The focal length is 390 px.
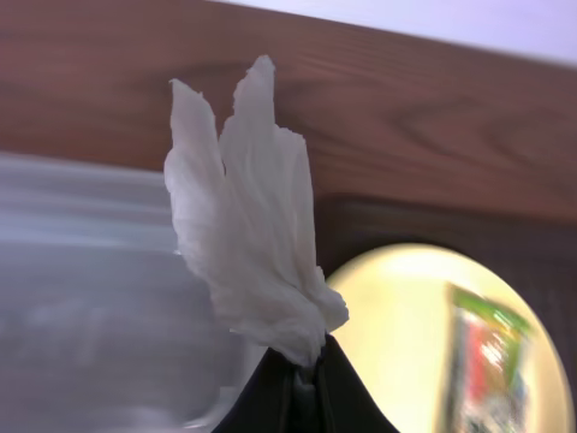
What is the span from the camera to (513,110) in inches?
14.19

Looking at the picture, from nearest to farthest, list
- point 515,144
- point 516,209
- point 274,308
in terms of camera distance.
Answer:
point 274,308
point 516,209
point 515,144

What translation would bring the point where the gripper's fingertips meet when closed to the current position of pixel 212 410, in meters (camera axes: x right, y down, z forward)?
(-0.047, 0.082, 0.138)

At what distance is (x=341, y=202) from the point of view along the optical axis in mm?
298

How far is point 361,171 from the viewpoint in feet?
1.026

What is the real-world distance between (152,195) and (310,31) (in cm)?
20.9

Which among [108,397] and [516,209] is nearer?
[108,397]

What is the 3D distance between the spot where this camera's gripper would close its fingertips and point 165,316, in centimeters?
17.8

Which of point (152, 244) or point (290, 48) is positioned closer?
point (152, 244)

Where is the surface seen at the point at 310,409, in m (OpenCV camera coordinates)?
(0.004, 0.036, 0.073)

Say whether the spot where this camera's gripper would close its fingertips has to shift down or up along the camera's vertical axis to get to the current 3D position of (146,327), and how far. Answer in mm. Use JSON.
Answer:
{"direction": "down", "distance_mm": 36}

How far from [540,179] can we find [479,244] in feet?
0.314

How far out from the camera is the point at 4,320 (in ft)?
0.780

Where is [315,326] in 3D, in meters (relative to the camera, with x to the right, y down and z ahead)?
(0.006, 0.023, 0.080)

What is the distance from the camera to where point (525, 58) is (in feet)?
1.271

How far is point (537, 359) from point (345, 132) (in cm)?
21.7

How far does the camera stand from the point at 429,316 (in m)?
0.274

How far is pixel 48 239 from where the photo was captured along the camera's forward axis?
258 mm

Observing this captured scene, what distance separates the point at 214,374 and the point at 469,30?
0.370 metres

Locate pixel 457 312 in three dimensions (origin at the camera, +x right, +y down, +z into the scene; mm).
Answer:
(118, 67, 268)

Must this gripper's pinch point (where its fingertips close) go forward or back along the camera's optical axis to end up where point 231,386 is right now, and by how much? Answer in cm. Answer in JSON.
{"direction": "forward", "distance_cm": 14.6}

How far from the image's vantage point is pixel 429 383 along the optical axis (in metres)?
0.258

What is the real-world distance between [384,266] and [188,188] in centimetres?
20.9

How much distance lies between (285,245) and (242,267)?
0.033 ft

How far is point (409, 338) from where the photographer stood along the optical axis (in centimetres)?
26.7

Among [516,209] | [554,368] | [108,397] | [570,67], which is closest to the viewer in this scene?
[108,397]

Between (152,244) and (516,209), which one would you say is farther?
(516,209)
